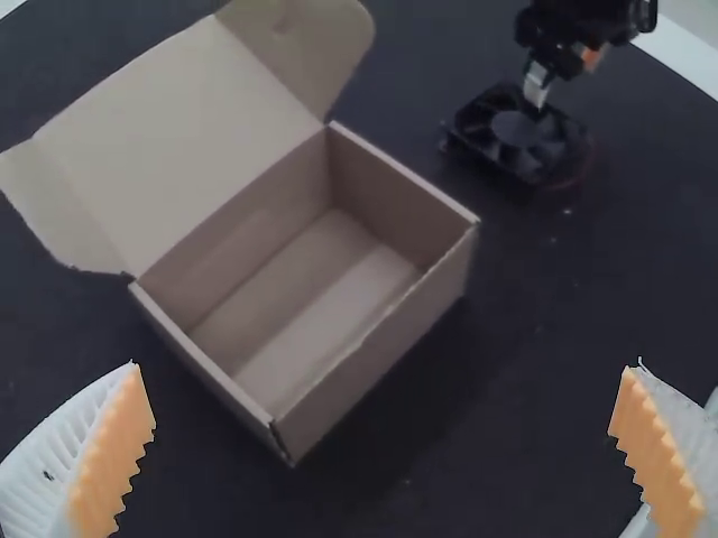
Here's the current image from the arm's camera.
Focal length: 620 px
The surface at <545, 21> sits 389 mm from the camera.
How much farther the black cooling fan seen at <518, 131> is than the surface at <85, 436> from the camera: 389 mm.
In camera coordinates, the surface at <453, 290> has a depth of 419 mm.
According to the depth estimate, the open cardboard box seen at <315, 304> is 436 mm from the camera.
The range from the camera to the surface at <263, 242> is 437 mm.
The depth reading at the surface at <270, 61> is 400 mm.
